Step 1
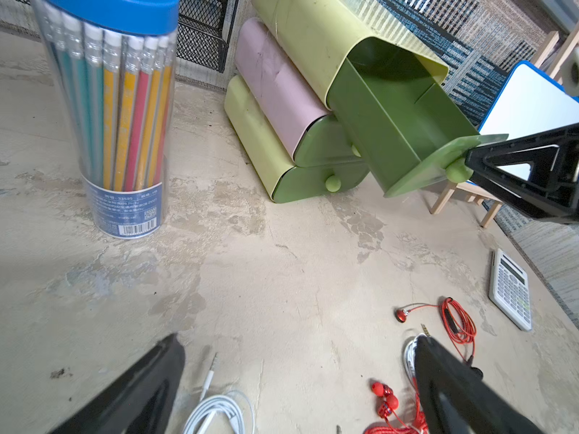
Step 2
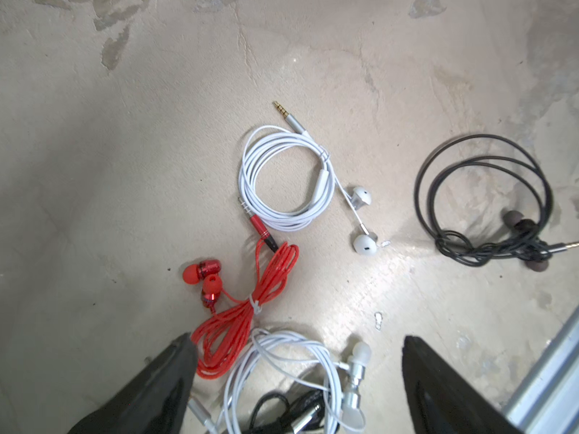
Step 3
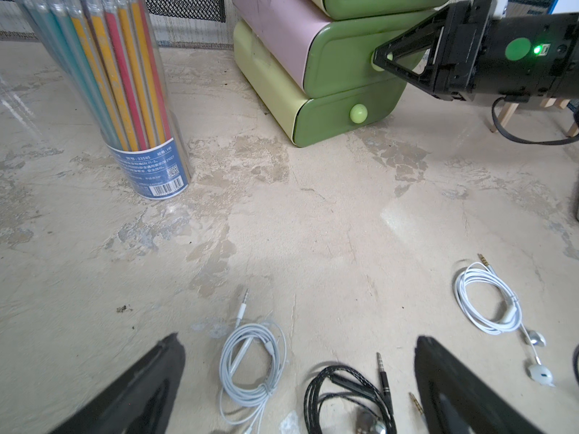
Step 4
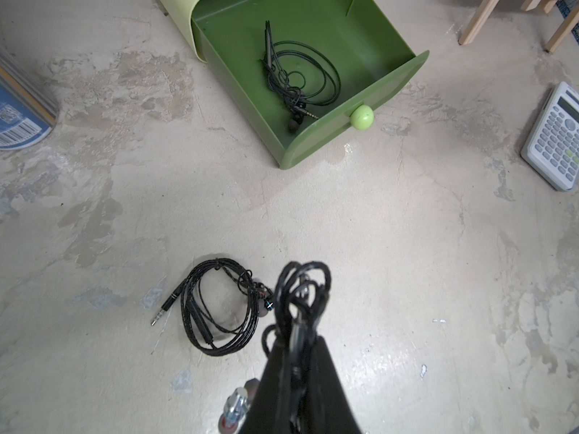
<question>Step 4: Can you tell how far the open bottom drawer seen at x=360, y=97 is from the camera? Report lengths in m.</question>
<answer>0.21m</answer>
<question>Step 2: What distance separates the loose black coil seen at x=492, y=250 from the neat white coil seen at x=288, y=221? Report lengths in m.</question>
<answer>0.15m</answer>
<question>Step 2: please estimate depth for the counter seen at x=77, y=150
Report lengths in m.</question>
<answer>0.17m</answer>
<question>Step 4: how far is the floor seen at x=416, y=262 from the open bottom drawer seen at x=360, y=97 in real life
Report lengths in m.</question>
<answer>0.17m</answer>
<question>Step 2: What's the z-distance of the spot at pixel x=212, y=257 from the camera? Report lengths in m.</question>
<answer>0.17m</answer>
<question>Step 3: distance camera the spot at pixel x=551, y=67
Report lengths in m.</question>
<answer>0.17m</answer>
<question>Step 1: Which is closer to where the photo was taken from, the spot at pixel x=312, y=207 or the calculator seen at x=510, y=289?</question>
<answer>The spot at pixel x=312, y=207</answer>
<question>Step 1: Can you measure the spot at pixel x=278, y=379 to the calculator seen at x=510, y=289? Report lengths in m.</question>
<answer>0.48m</answer>
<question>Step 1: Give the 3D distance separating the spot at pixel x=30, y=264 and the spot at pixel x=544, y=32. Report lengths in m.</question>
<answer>0.96m</answer>
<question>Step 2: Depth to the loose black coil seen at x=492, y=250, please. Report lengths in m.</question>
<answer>0.17m</answer>
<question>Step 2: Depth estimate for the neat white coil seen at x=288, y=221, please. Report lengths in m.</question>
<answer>0.16m</answer>
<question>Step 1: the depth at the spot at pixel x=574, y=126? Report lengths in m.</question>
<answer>0.17m</answer>
